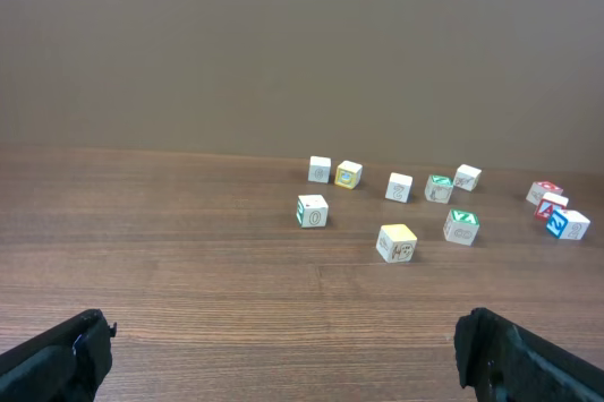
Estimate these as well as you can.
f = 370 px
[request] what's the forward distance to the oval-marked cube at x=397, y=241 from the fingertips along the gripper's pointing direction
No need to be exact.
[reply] 10 inches ahead.
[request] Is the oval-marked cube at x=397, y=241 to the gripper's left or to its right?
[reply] Right, no doubt.
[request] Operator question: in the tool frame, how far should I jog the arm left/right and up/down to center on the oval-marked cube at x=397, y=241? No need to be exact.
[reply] Move 5 inches right and 6 inches down.
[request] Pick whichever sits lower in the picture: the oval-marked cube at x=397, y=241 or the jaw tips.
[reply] The jaw tips are lower in the picture.
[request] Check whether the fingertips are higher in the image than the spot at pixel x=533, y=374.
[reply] Yes.
